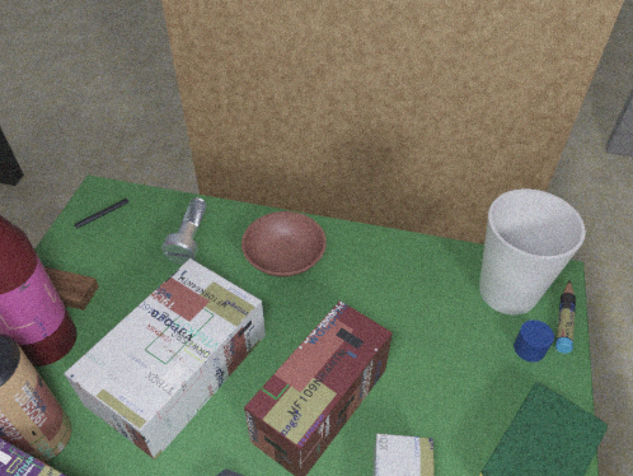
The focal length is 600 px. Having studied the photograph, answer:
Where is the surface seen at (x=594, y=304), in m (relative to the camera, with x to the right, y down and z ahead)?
(0.677, 0.163, 1.446)

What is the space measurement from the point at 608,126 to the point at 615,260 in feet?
1.89

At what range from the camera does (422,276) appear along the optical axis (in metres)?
0.67

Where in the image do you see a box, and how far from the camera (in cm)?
[318, 388], 49.7 cm

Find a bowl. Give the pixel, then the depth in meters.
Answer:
(284, 243), 0.692 meters

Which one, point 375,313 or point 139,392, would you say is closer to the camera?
point 139,392

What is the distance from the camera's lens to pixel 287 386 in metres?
0.50

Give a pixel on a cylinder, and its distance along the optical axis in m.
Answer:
(533, 340), 0.579 m

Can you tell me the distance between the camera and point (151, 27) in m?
2.28

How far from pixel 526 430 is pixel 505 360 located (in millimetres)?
93

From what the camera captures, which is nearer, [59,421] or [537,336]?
[59,421]

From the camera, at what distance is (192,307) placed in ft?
1.84

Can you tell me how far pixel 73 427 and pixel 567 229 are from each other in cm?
50.4

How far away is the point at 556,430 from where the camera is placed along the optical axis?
51.4 cm

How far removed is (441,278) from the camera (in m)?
0.67

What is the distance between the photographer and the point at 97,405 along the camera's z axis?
522 mm

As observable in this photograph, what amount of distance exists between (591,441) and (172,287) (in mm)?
401

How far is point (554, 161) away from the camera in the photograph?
952 mm

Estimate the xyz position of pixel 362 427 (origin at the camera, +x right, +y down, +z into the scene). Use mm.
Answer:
(43, 173, 549)
